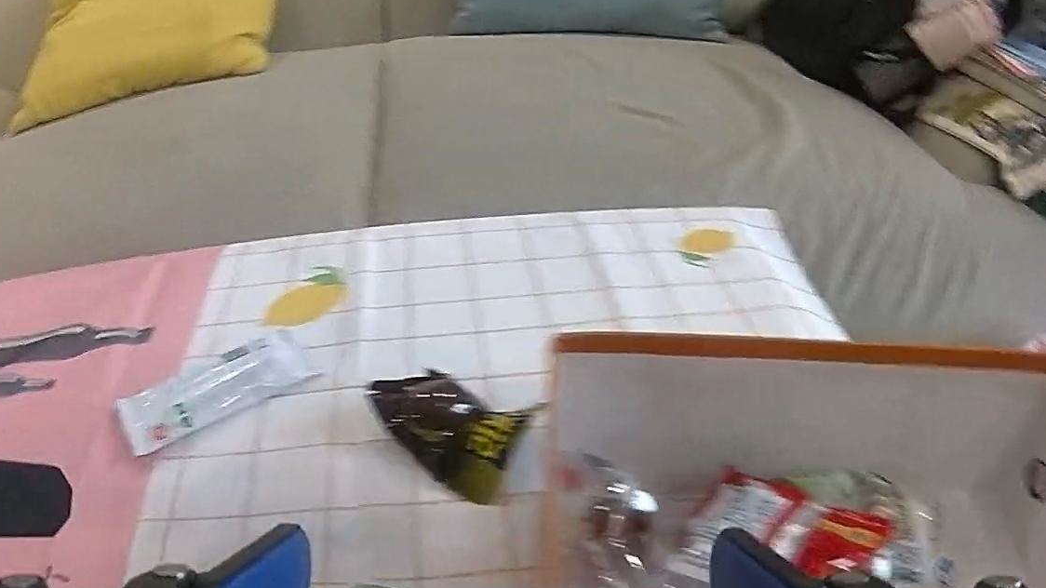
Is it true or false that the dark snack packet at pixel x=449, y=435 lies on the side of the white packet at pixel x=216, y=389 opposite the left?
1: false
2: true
2
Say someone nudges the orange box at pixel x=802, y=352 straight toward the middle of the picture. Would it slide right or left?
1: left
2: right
1
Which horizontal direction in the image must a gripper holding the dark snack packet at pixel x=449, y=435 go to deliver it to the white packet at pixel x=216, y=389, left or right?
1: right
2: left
2
